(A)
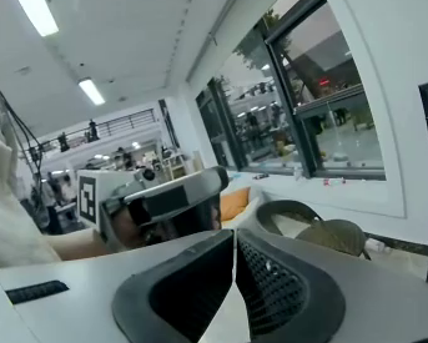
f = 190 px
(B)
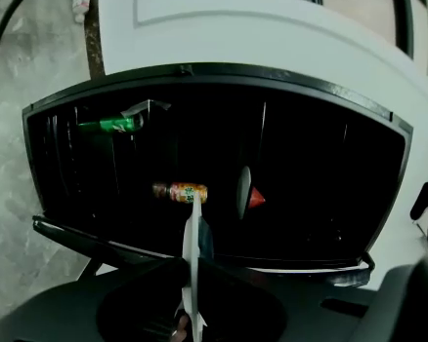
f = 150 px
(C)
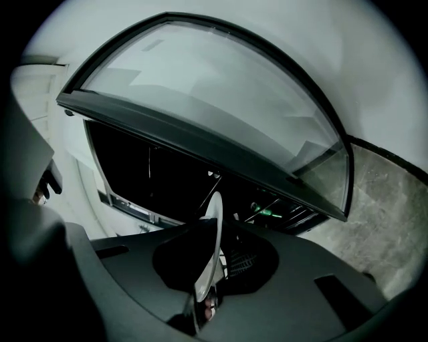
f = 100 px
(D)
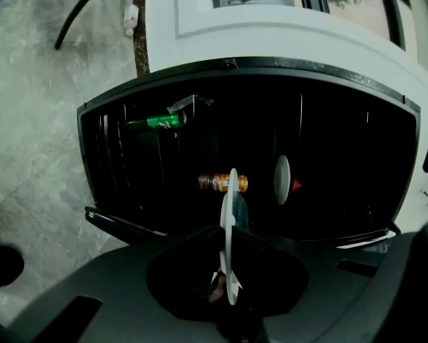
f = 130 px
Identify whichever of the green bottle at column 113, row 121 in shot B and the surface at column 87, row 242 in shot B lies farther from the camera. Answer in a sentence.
The green bottle at column 113, row 121 in shot B is the farther one.

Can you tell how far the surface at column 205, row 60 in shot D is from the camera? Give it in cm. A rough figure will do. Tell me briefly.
Somewhere near 16 cm.

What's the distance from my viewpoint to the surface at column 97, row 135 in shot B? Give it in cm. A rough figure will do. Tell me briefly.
Maybe 38 cm.

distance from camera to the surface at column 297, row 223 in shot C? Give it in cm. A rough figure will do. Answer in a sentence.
It's roughly 45 cm from the lens.

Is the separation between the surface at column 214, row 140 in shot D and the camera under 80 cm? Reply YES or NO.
YES

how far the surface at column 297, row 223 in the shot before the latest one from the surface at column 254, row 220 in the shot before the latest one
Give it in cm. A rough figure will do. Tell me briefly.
28 cm or so.

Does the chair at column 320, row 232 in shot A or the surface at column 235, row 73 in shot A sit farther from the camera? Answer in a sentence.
The surface at column 235, row 73 in shot A sits farther back.

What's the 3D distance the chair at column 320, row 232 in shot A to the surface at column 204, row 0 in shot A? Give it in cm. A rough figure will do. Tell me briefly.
Estimated: 267 cm.

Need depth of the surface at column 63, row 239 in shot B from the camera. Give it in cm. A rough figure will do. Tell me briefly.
25 cm.

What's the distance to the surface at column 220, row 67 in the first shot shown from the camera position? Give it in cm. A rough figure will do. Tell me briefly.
Around 252 cm.

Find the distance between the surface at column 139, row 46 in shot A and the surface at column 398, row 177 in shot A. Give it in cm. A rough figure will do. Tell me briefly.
Close to 350 cm.

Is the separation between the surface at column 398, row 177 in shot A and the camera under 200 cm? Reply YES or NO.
YES

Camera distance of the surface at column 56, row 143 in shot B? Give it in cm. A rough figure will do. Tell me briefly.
About 28 cm.

